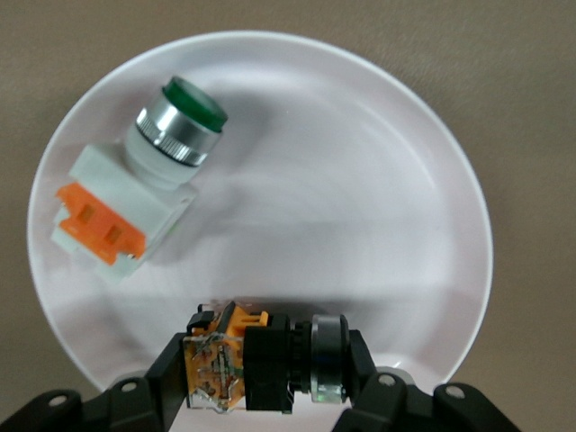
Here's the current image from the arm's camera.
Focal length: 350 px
deeper object, pixel (x=115, y=394) vs pixel (x=499, y=229) - Pixel (x=499, y=229)
camera-to-pixel (x=238, y=136) distance - 0.14 m
range to the orange switch at (x=270, y=355) - 0.13 m
distant one of pixel (x=305, y=49), the white plate at (x=377, y=170) - The white plate at (x=377, y=170)
pixel (x=357, y=243) depth (from camera) - 0.15 m
pixel (x=114, y=186) camera range - 0.12 m
depth reading for pixel (x=202, y=241) - 0.15 m
